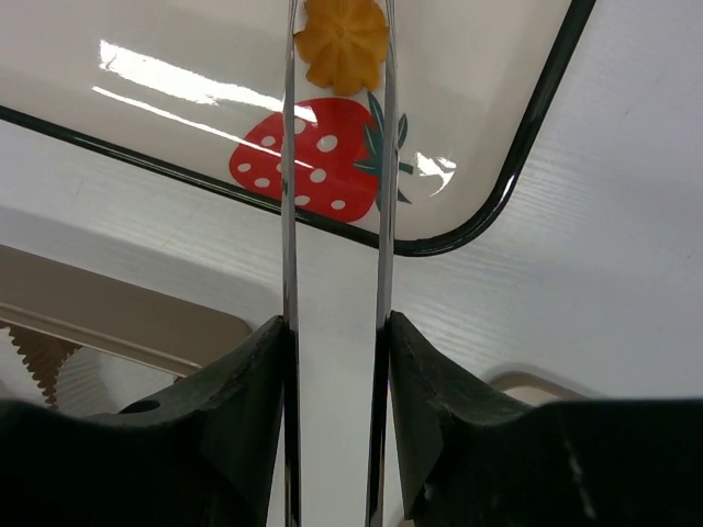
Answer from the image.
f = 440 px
Question: Find the difference in distance from the camera, the spot at (x=354, y=491) versus the spot at (x=413, y=453).
Answer: 18.6cm

Question: What depth would a depth sensor at the camera report for the tray located at (x=527, y=143)?
Answer: 19.0cm

Question: Depth to the spot at (x=460, y=376), please.
Answer: 9.1cm

Question: Now find how far the spot at (x=352, y=181) is from the tray located at (x=527, y=143).
Answer: 8.1cm

Question: Any idea how far the spot at (x=354, y=491) is from the spot at (x=460, y=376)?
Answer: 21.2cm

Question: So how far is the spot at (x=316, y=57) from the spot at (x=567, y=139)?
Answer: 12.1cm

Question: Give me the range from the camera to the spot at (x=352, y=181).
Answer: 21.0cm

